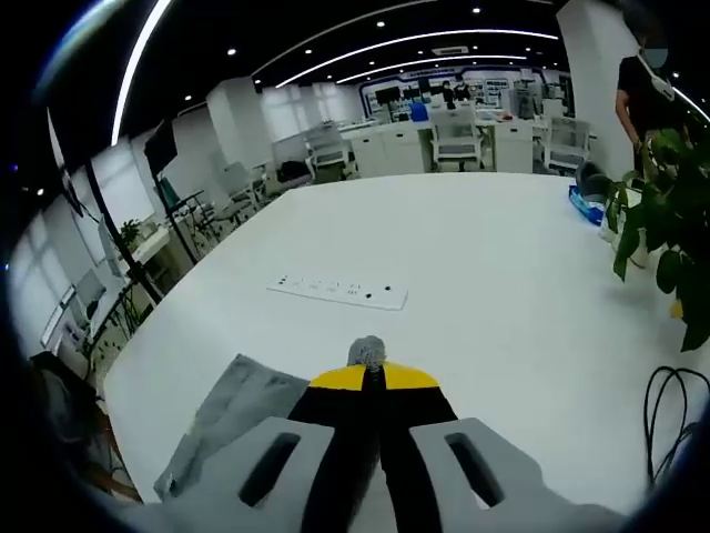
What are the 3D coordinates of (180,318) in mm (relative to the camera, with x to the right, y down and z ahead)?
(-481, 151, 450)

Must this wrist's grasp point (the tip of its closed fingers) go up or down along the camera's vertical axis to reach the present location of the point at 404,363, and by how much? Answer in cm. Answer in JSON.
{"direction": "down", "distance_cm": 7.4}

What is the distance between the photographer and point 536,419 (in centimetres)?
15.7

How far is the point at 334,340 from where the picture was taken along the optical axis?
324 mm

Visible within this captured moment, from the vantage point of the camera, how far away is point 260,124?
3640mm

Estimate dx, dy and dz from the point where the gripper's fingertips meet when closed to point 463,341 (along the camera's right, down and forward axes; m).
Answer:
(0.111, 0.050, 0.143)

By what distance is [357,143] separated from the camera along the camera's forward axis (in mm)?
2440

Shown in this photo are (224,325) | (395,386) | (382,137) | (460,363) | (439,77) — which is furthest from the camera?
(439,77)

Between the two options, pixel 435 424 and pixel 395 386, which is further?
pixel 395 386

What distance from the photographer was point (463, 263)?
38.7 centimetres

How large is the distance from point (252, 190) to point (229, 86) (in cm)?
235.9

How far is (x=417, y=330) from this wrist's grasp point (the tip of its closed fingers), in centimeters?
19.0

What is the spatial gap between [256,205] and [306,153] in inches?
41.62

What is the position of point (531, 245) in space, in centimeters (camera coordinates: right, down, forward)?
(31.7, -2.6, 37.2)

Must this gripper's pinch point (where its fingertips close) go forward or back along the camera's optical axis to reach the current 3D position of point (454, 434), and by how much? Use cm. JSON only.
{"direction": "back", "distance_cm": 7.4}

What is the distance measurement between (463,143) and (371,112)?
186.73 inches

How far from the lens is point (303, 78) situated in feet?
15.363

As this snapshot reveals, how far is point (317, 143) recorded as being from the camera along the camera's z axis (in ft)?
8.303

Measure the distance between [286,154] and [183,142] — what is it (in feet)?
9.447

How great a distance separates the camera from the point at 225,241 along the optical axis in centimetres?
77.5

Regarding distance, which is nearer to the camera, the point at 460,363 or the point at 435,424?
the point at 435,424

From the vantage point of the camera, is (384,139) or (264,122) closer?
(384,139)

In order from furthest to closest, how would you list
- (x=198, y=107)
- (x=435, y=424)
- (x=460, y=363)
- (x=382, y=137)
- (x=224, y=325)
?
(x=198, y=107)
(x=382, y=137)
(x=224, y=325)
(x=460, y=363)
(x=435, y=424)

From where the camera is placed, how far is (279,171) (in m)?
2.418

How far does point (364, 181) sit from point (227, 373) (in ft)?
2.591

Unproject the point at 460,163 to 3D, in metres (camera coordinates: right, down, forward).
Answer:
(1.020, -1.039, 2.269)

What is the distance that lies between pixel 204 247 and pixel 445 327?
260.1 cm
